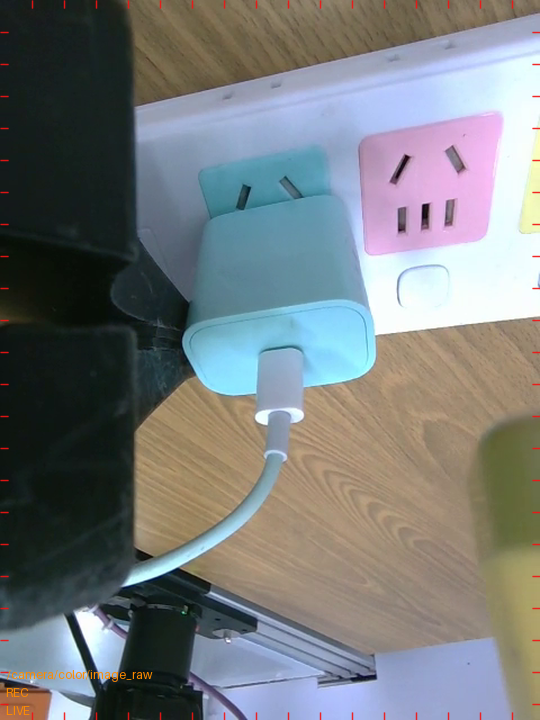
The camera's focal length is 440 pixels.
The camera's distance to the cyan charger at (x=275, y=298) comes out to 10 cm.
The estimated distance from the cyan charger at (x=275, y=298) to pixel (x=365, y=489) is 21 cm.
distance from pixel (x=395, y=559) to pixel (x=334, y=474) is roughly 13 cm
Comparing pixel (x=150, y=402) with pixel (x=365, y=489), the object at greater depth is pixel (x=365, y=489).
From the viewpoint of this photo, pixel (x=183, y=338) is 10 cm away.
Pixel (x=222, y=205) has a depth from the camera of 12 cm.
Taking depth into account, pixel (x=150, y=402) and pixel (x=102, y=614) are 48 cm apart.
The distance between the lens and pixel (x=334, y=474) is 26 cm.
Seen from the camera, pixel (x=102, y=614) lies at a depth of 46 cm.
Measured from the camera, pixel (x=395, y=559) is 34 cm away.
